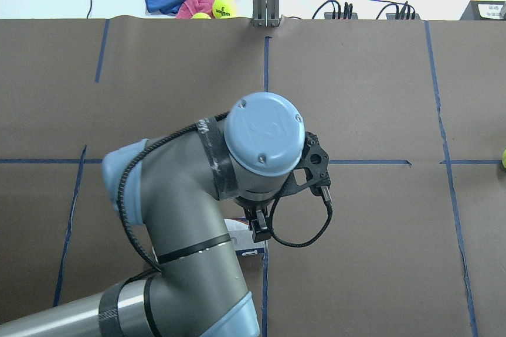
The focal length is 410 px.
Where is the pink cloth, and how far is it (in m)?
(189, 7), 1.160 m
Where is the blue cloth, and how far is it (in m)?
(170, 7), 1.171 m
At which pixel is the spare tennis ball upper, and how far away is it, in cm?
(221, 9), 112.4 cm
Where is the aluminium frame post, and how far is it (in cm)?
(265, 13), 99.0 cm
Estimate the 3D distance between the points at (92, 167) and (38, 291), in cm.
27.4
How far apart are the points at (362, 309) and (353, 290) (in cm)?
3.8
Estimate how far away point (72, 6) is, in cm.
119.7
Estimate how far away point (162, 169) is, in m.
0.38
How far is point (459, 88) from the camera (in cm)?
96.9
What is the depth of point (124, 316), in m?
0.39
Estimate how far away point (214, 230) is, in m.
0.39
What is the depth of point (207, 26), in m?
1.03
